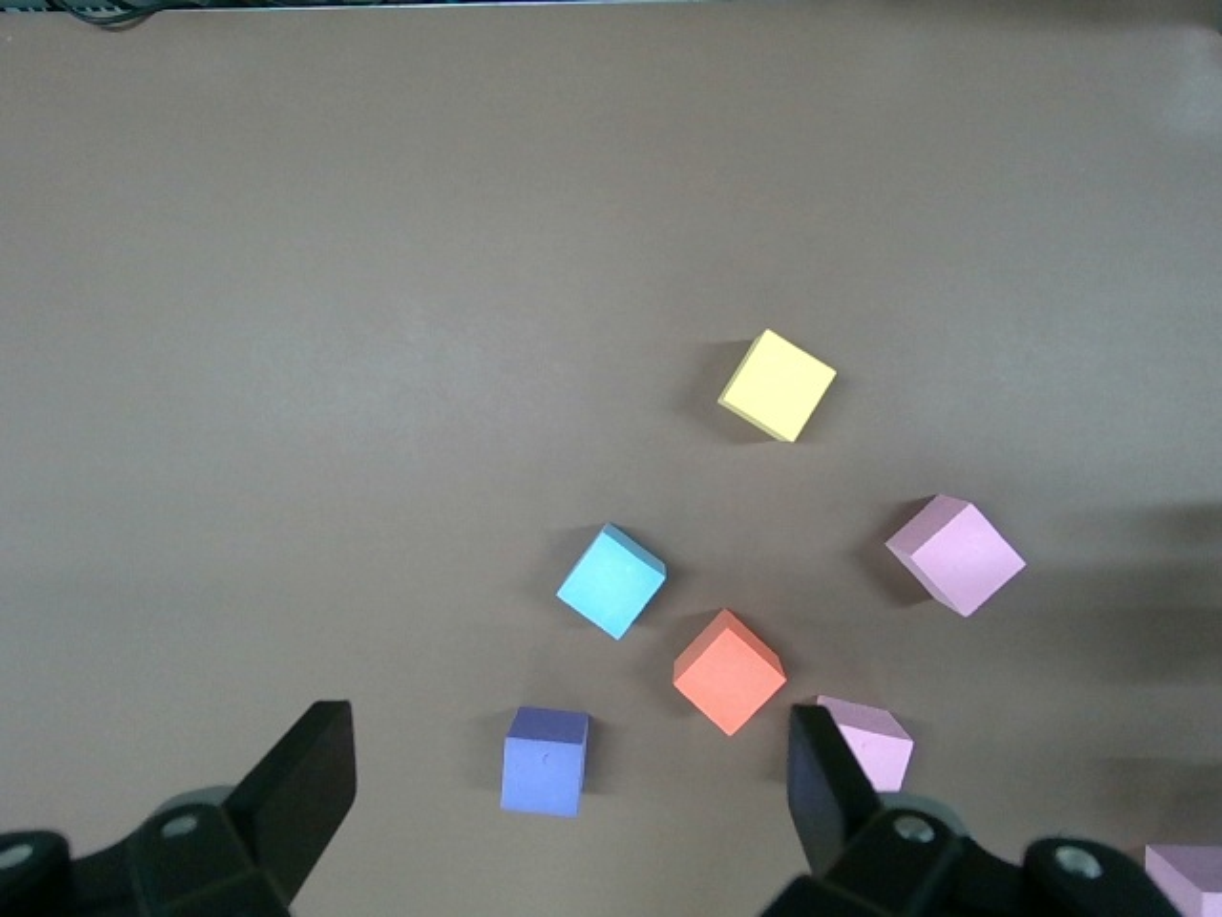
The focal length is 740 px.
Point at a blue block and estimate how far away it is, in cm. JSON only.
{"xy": [617, 574], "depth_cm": 56.0}
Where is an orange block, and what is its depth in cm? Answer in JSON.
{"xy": [728, 673], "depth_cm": 55.9}
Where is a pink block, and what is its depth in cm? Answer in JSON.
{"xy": [948, 545], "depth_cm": 54.4}
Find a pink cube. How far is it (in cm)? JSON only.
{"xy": [1186, 874], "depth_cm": 57.4}
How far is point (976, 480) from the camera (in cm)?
60.0
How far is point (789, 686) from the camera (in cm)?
61.9
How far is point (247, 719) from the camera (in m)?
0.643
